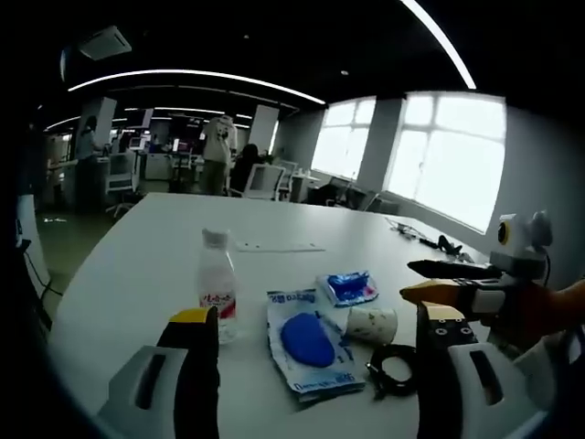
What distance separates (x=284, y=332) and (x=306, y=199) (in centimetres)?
303.6

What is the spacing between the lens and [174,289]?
28.6 cm

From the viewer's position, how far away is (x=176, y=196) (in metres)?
0.807

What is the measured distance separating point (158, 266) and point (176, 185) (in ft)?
11.536

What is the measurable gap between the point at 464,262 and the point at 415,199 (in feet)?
5.755

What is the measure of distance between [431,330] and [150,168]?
4756 millimetres

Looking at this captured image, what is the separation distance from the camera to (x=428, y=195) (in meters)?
2.242

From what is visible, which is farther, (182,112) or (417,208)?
(182,112)

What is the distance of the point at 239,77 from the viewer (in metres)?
2.709

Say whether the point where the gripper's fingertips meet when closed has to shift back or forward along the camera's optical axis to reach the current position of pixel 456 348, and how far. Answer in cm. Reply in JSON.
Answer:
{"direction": "back", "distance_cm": 7.3}

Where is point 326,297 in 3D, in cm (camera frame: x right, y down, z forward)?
(3.3, 15.5, 39.9)

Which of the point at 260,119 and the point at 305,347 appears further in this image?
the point at 260,119

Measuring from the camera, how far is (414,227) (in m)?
1.455

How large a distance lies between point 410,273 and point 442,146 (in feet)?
7.606

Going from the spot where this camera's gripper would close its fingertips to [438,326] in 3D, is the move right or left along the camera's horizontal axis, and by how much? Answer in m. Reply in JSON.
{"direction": "right", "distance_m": 0.064}

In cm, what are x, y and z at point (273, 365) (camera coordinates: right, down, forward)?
(-5.2, 19.4, 21.5)

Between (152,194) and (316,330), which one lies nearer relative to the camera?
(316,330)

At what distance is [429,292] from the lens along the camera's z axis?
0.416 ft

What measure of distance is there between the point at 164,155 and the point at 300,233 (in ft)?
13.272

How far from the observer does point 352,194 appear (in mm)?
2928

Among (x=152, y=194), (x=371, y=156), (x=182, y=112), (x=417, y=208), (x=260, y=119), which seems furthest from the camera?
(x=260, y=119)

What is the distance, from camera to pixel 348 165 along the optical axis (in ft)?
11.793

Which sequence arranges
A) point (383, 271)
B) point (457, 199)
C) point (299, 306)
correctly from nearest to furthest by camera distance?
point (299, 306) → point (383, 271) → point (457, 199)

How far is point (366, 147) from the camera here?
10.343ft

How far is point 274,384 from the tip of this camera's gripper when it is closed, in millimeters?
172

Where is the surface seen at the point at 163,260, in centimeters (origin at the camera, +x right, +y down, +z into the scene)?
(-34.5, 8.0, 34.9)

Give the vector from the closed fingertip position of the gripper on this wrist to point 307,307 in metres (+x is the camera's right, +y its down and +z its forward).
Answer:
(-0.005, 0.101, 0.215)
